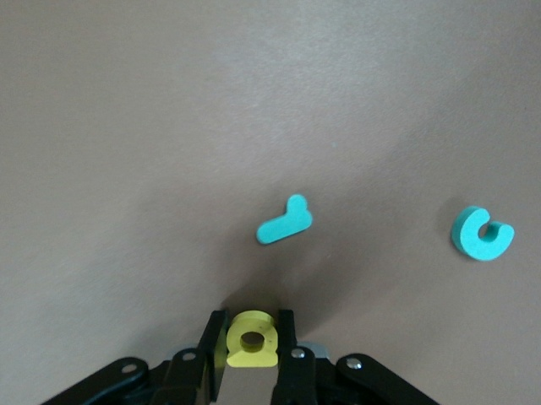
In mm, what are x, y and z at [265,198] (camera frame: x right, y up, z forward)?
(-3, 4, 153)

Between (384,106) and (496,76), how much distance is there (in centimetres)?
5.3

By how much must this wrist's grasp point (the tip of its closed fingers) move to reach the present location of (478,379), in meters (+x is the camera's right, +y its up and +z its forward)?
(0.115, -0.026, 0.002)

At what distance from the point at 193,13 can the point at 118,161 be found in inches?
2.92

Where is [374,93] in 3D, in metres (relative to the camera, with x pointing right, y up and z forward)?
(0.046, 0.051, 0.148)

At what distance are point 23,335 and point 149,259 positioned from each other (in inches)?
2.93

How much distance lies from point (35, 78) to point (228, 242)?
0.372 ft

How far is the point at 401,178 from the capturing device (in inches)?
6.03

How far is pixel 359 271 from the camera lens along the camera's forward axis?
0.158 meters

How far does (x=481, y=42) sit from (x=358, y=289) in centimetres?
12.7

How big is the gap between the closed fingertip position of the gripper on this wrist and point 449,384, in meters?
0.105

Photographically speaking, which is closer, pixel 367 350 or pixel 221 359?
pixel 221 359

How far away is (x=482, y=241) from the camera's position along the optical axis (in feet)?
0.497

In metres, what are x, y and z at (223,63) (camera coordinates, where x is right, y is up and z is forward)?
(-0.022, 0.064, 0.146)

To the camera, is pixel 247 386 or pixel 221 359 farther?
pixel 247 386

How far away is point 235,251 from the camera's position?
156mm

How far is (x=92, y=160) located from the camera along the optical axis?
150mm

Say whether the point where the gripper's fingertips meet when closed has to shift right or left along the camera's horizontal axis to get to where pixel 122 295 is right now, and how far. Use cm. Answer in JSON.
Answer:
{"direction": "left", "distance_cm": 6.2}

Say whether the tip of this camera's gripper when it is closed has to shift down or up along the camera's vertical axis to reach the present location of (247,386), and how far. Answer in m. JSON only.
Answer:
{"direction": "down", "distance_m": 0.029}

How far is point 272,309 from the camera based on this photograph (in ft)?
0.525

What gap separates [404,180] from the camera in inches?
6.03

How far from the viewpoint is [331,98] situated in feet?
0.486

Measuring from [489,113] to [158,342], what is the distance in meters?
0.192

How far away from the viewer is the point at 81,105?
0.147 m
